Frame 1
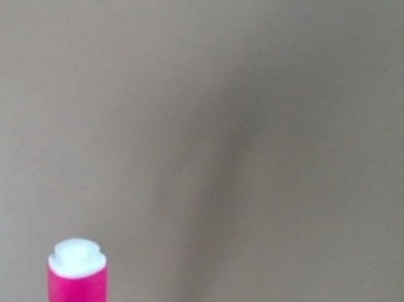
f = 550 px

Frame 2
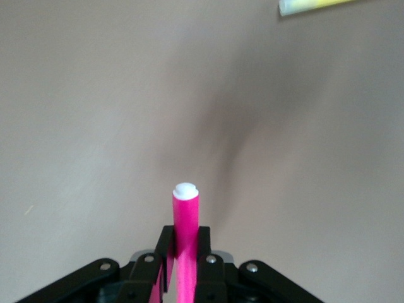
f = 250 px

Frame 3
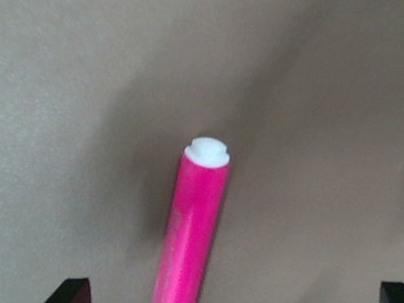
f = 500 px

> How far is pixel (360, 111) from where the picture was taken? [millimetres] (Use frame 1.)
396
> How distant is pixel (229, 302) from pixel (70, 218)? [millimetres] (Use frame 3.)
69
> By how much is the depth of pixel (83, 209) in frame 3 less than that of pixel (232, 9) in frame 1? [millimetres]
191
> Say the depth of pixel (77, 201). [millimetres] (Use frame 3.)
184
